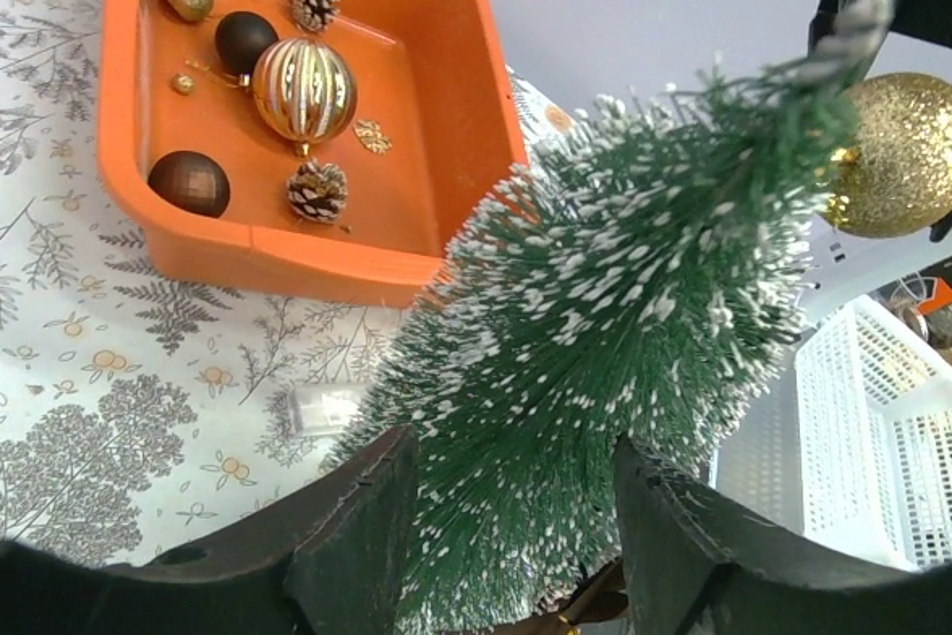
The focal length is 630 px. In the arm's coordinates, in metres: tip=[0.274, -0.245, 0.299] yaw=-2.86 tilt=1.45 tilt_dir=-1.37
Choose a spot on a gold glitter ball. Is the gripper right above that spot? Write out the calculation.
Gold glitter ball: at (912, 162)
Where the gripper would land: (484, 462)
Error right in the picture: about 0.050 m
Error up in the picture: about 0.047 m
Picture right, in the arm's axes = (cos(yaw), sin(yaw)) = (cos(-2.86), sin(-2.86)) = (-0.961, -0.278)
Picture up, in the arm's axes = (-sin(yaw), cos(yaw)) = (0.278, -0.961)
Move = error right * picture right + error up * picture up = 0.050 * (-0.961, -0.278) + 0.047 * (0.278, -0.961) = (-0.035, -0.059) m
New position = tip + move = (0.274, -0.245) + (-0.035, -0.059) = (0.239, -0.304) m
Distance to move = sqrt((-0.035)^2 + (-0.059)^2) = 0.069 m
Lined up (within 0.02 m)? 0.069 >= 0.02, so no
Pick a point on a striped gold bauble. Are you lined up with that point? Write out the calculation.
Striped gold bauble: at (303, 85)
Where the gripper would land: (484, 462)
Error right in the picture: about -0.056 m
Error up in the picture: about 0.348 m
Picture right, in the arm's axes = (cos(yaw), sin(yaw)) = (cos(-2.86), sin(-2.86)) = (-0.961, -0.278)
Picture up, in the arm's axes = (-sin(yaw), cos(yaw)) = (0.278, -0.961)
Move = error right * picture right + error up * picture up = -0.056 * (-0.961, -0.278) + 0.348 * (0.278, -0.961) = (0.151, -0.319) m
New position = tip + move = (0.274, -0.245) + (0.151, -0.319) = (0.425, -0.564) m
Distance to move = sqrt(0.151^2 + (-0.319)^2) = 0.353 m
Lined up (within 0.02 m)? 0.353 >= 0.02, so no
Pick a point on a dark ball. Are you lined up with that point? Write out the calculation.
Dark ball: at (188, 178)
Where the gripper would land: (484, 462)
Error right in the picture: about -0.102 m
Error up in the picture: about 0.244 m
Picture right, in the arm's axes = (cos(yaw), sin(yaw)) = (cos(-2.86), sin(-2.86)) = (-0.961, -0.278)
Picture up, in the arm's axes = (-sin(yaw), cos(yaw)) = (0.278, -0.961)
Move = error right * picture right + error up * picture up = -0.102 * (-0.961, -0.278) + 0.244 * (0.278, -0.961) = (0.166, -0.206) m
New position = tip + move = (0.274, -0.245) + (0.166, -0.206) = (0.440, -0.451) m
Distance to move = sqrt(0.166^2 + (-0.206)^2) = 0.265 m
Lined up (within 0.02 m)? 0.265 >= 0.02, so no
